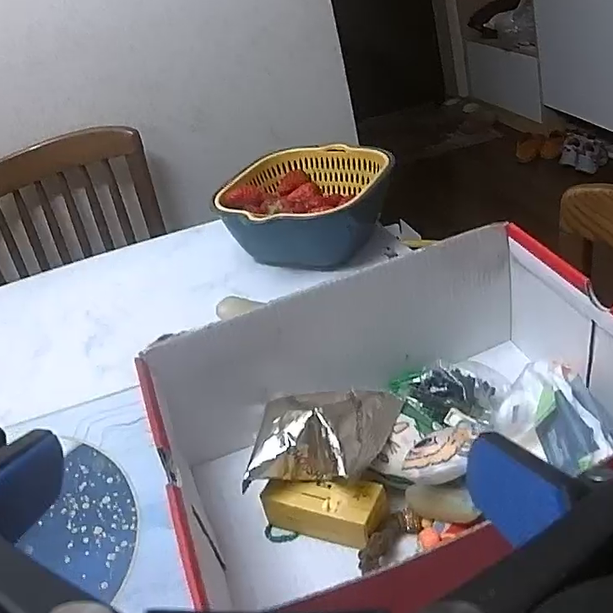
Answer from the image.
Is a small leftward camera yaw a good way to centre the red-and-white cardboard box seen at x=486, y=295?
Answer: No.
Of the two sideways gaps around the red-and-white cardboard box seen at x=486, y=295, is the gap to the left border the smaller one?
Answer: No.
